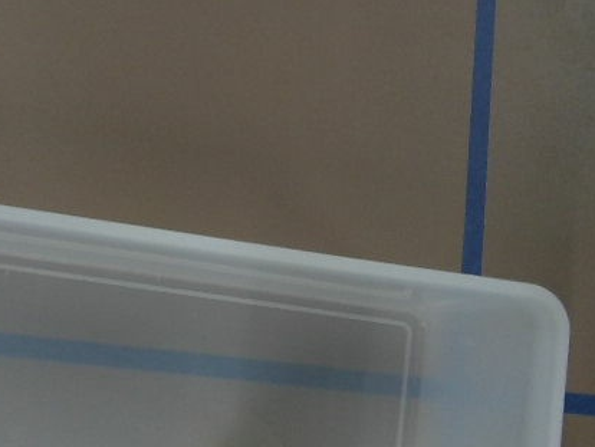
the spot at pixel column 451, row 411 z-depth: 29.9 centimetres
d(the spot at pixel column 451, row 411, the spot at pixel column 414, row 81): 16.0 centimetres
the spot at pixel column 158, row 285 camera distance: 30.5 centimetres
